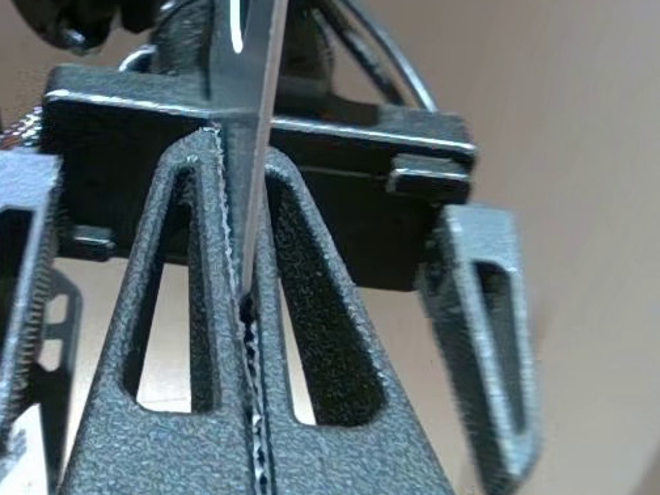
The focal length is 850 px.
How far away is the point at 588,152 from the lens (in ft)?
1.980

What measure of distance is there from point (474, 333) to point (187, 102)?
8.4cm

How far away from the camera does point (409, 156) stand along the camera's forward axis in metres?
0.219

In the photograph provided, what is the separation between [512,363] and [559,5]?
47.0cm

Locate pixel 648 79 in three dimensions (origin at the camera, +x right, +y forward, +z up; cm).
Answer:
(17.7, 52.8, 9.7)

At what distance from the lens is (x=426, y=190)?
0.220m

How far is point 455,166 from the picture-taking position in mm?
222

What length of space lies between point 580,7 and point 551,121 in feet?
0.294

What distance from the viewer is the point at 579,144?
0.612 meters

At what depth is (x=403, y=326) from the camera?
43.62 inches

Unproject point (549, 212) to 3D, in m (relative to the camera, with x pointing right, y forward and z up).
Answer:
(0.155, 0.670, 0.026)

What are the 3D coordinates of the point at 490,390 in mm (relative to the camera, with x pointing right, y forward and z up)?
(30, 181, -29)

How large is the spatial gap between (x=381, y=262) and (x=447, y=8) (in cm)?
60.9

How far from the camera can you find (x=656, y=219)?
0.544 meters

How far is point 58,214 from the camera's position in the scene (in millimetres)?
201

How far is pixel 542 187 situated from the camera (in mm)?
672
